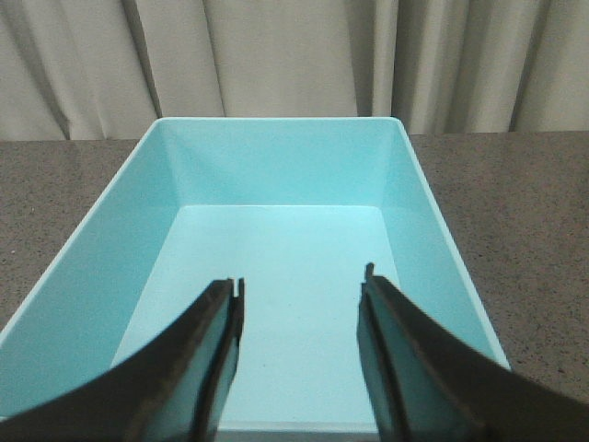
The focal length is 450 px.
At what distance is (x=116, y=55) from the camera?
0.56 meters

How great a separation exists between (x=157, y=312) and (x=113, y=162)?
28.7 centimetres

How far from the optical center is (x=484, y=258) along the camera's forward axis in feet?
1.37

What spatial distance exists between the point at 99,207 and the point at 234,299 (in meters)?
0.24

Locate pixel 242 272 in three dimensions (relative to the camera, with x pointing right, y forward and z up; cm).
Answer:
(-4.7, 40.1, -6.4)

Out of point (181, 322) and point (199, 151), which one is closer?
point (181, 322)

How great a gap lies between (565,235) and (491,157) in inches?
6.41

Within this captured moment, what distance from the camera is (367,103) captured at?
0.64m

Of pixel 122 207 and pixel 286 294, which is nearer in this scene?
pixel 122 207

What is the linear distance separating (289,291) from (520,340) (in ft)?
0.59

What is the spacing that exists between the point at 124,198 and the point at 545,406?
1.112ft

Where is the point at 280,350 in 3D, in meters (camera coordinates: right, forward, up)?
(-0.011, 0.330, -0.109)

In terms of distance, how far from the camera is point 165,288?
1.262 feet

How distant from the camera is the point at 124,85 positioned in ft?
1.92

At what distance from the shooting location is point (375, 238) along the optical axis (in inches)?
17.18

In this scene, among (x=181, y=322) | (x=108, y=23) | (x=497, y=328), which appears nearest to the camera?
(x=181, y=322)

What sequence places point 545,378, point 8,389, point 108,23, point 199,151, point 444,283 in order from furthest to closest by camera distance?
1. point 108,23
2. point 199,151
3. point 545,378
4. point 444,283
5. point 8,389

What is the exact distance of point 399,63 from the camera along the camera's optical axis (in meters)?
0.63

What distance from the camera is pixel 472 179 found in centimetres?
53.7

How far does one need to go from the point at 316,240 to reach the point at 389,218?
7.3cm

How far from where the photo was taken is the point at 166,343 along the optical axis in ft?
0.27

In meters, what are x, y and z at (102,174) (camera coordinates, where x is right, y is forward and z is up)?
(-0.236, 0.555, 0.032)

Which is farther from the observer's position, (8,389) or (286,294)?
(286,294)
